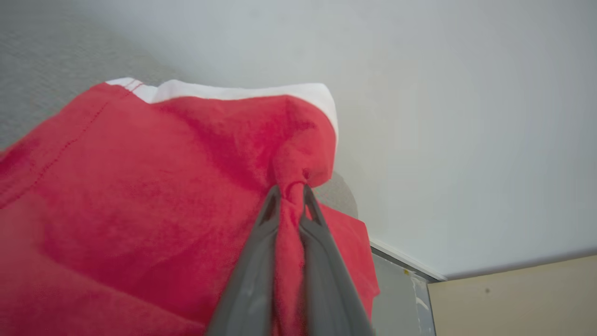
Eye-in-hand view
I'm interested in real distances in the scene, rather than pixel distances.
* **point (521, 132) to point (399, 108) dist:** 8.5 inches
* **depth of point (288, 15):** 12.0 inches
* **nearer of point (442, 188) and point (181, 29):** point (181, 29)
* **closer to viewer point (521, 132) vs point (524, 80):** point (524, 80)
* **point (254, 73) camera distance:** 14.6 inches
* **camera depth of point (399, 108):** 15.0 inches
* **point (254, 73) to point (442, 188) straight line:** 17.9 inches
